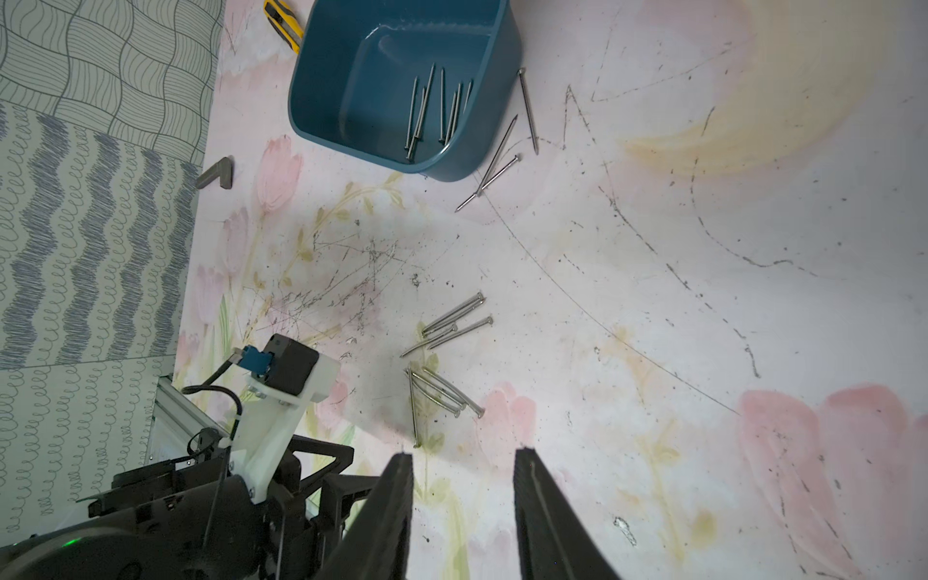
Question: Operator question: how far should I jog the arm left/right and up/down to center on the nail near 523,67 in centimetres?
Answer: right: 5.4 cm, up: 11.9 cm

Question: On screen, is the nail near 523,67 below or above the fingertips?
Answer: above

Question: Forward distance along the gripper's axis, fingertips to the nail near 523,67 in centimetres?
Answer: roughly 27.5 cm

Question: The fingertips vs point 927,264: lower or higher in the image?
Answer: lower

